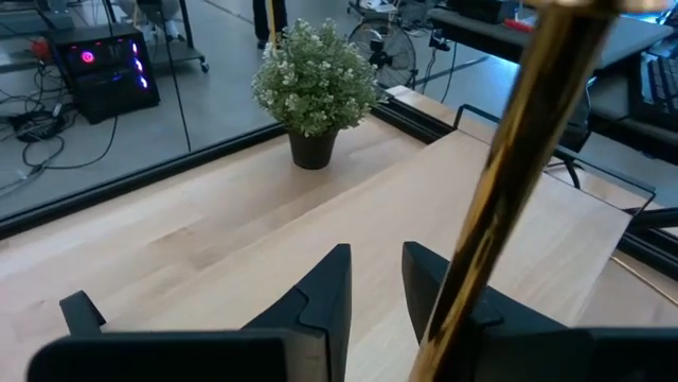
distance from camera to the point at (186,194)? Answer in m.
0.51 m
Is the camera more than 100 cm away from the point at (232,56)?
yes
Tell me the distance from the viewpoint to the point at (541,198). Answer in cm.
33 cm
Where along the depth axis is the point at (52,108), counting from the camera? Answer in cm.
220 cm
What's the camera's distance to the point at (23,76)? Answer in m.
2.44 m
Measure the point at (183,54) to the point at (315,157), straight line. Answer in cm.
295 cm
